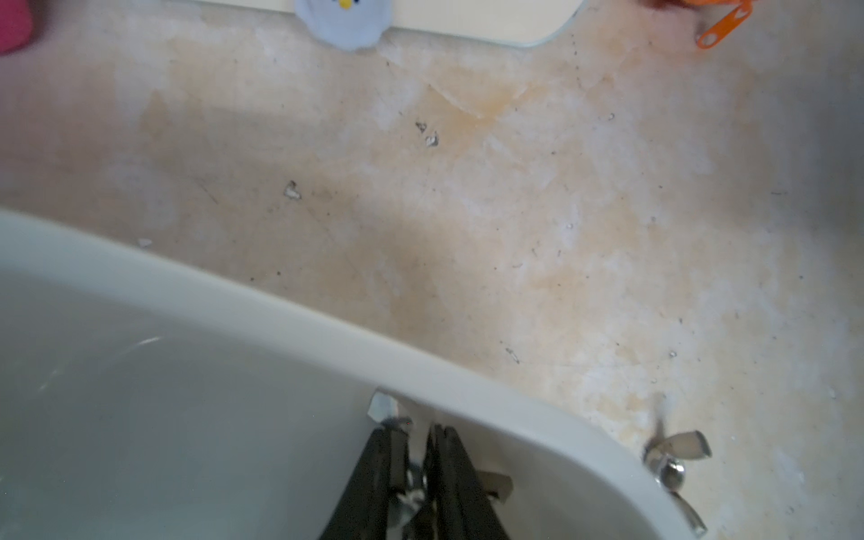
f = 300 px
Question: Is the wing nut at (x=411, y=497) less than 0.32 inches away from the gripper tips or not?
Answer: Nope

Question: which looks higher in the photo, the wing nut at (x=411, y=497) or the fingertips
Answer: The fingertips

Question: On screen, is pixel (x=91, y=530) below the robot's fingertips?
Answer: Yep

